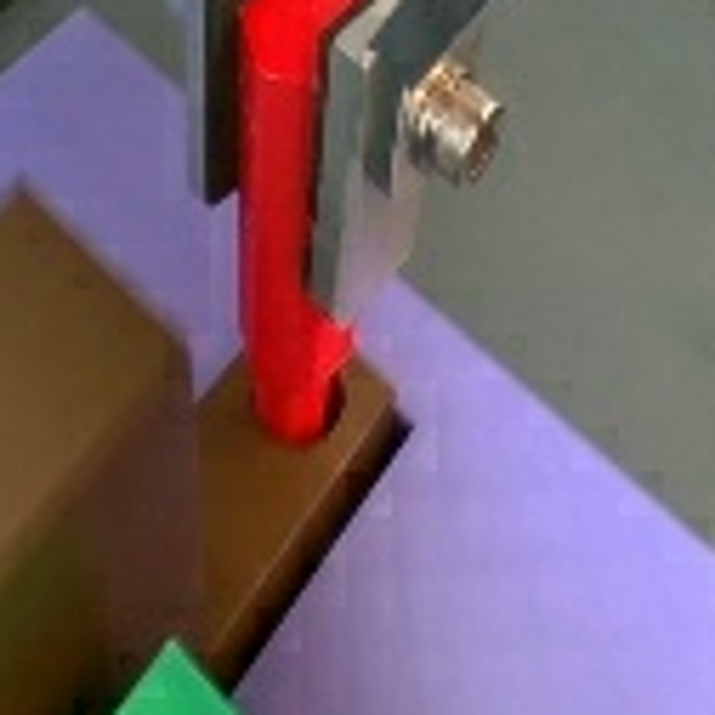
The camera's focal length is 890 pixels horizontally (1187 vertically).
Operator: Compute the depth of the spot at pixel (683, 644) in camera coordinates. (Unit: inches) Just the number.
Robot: 7.2
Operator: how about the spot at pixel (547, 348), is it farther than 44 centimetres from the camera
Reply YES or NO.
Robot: NO
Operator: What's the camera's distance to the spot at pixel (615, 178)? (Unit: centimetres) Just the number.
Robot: 32.1
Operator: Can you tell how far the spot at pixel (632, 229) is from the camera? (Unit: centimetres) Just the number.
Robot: 31.1
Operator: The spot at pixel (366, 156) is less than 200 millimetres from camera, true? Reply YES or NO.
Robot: YES
